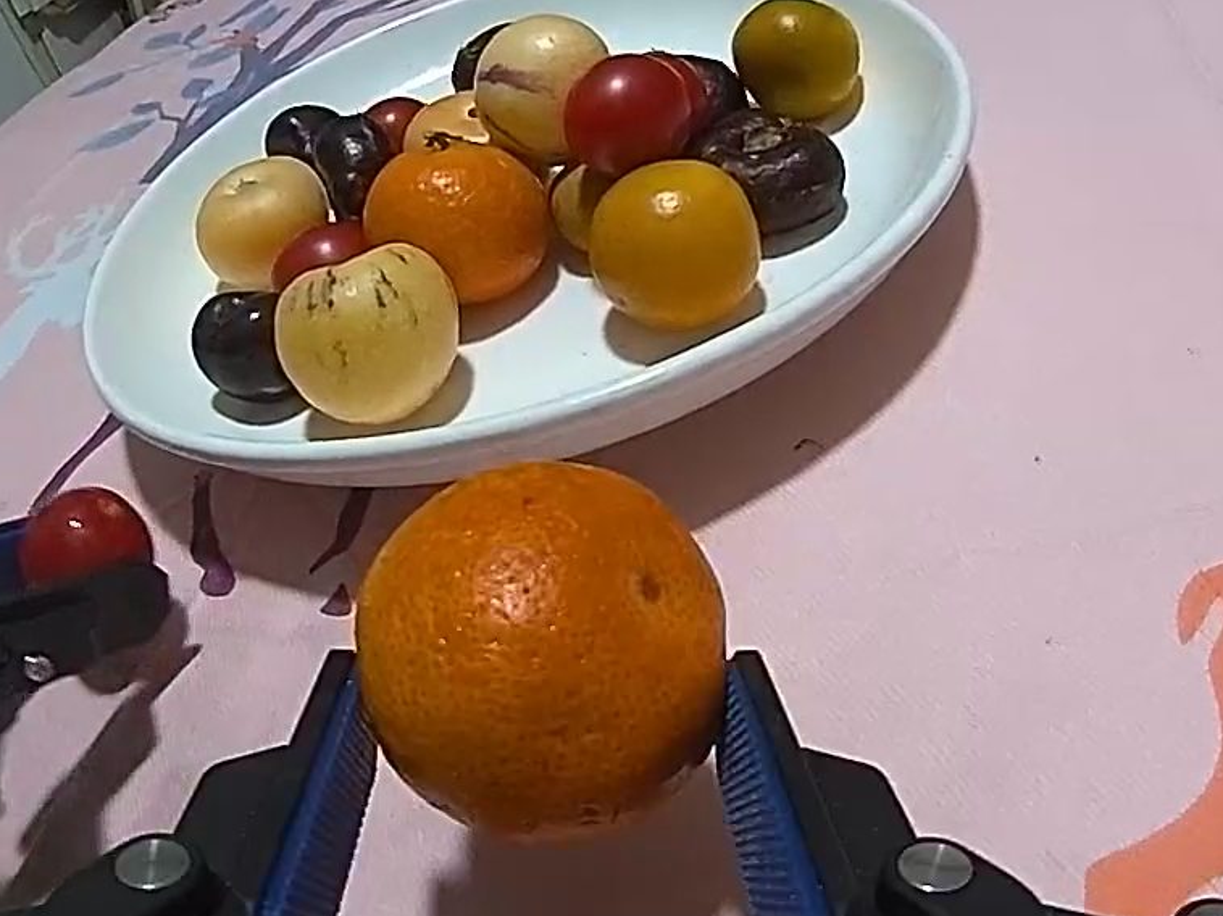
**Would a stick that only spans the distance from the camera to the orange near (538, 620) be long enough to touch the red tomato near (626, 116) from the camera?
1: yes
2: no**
2: no

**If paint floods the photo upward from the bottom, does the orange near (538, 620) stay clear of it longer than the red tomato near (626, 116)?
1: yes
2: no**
2: no

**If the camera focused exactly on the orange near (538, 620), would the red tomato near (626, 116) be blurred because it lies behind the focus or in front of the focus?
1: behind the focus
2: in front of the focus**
1: behind the focus

